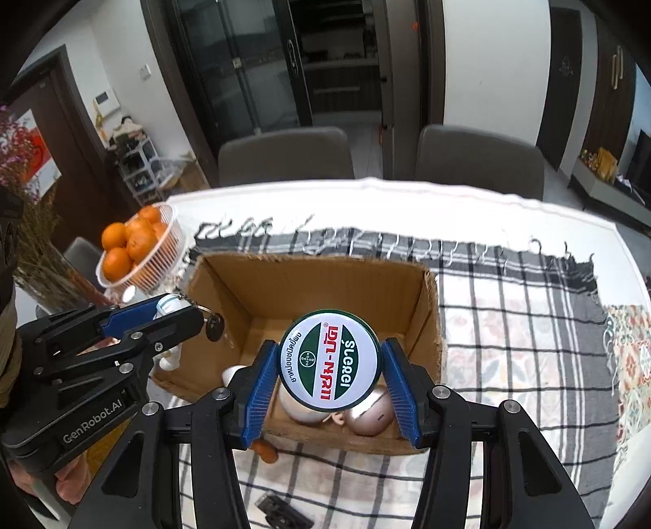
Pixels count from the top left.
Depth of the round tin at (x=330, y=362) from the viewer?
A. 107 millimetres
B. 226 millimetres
A
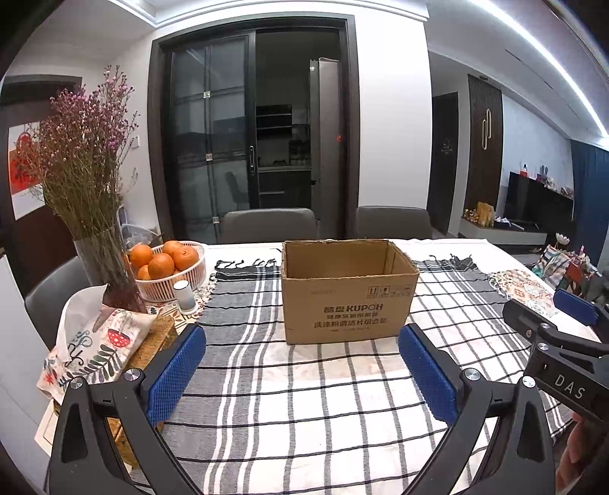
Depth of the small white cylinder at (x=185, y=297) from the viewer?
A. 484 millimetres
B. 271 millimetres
A
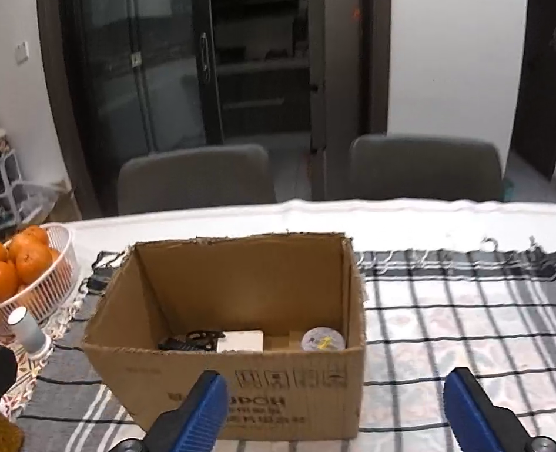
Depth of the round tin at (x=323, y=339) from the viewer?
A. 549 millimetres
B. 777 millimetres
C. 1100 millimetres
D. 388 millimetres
D
